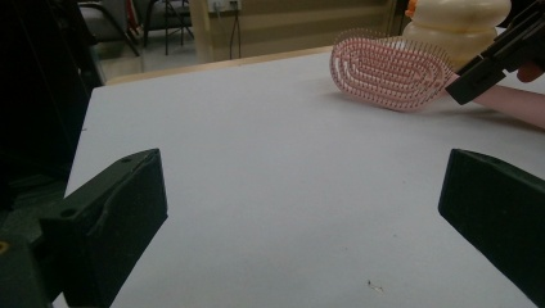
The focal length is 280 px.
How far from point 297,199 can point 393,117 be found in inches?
6.31

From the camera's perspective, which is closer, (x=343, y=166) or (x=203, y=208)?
(x=203, y=208)

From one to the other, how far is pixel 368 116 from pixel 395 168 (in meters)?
0.089

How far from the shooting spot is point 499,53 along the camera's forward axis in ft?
0.773

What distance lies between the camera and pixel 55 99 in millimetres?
1147

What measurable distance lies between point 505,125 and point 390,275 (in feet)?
0.744

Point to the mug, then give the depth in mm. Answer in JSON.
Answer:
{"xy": [458, 25], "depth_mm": 304}

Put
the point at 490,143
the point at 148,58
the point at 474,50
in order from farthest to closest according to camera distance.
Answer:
1. the point at 148,58
2. the point at 474,50
3. the point at 490,143

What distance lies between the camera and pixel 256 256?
0.511ft

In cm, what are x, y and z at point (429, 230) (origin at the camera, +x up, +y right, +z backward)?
(-4.7, 9.6, -16.9)

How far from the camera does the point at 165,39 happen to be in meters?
3.522

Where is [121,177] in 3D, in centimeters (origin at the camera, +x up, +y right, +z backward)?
(-0.6, -3.8, -7.1)

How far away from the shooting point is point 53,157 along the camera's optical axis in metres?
1.238

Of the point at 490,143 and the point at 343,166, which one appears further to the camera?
the point at 490,143

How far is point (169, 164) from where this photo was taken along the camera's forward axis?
0.743ft

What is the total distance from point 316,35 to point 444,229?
1701mm

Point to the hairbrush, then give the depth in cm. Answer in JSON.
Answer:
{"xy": [388, 69], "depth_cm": 28.5}

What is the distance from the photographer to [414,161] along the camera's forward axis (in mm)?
226

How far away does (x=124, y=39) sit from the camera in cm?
297.9
